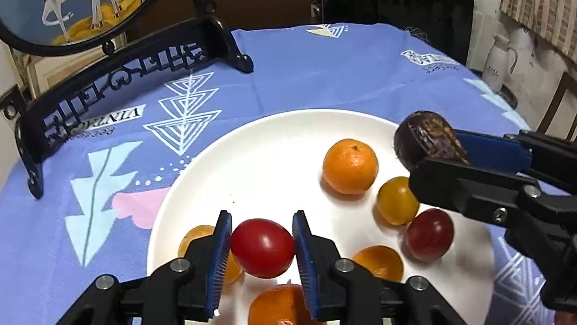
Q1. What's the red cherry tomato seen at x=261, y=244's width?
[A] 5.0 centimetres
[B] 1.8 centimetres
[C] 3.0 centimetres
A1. C

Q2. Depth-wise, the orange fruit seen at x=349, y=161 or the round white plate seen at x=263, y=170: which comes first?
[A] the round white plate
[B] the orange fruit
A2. B

